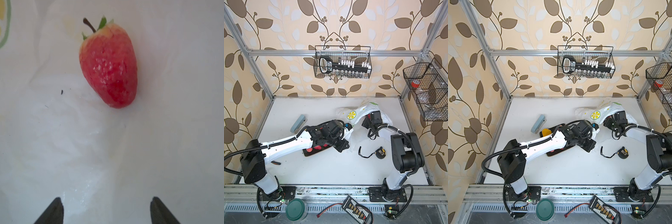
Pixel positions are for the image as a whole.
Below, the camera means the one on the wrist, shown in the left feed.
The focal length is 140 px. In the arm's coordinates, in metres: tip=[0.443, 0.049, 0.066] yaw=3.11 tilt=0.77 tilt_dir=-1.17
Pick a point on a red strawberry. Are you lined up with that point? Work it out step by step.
Red strawberry: pixel (109, 64)
Spot straight below the gripper: (124, 189)
Offset right in the image ≈ 0.001 m
Offset up in the image ≈ 0.104 m
Image right, in the arm's axes = (cos(yaw), sin(yaw)) = (cos(3.11), sin(3.11)) = (-1.000, 0.032)
Image up, in the arm's axes = (-sin(yaw), cos(yaw)) = (-0.032, -1.000)
Move = offset right × image right + offset up × image up = 0.001 × (-1.000, 0.032) + 0.104 × (-0.032, -1.000) = (-0.004, -0.104) m
Target = tip + move = (0.443, 0.049) + (-0.004, -0.104) = (0.439, -0.055) m
Distance to move = √((-0.004)² + (-0.104)²) = 0.104 m
Lined up (within 0.02 m)? 0.104 ≥ 0.02, so no
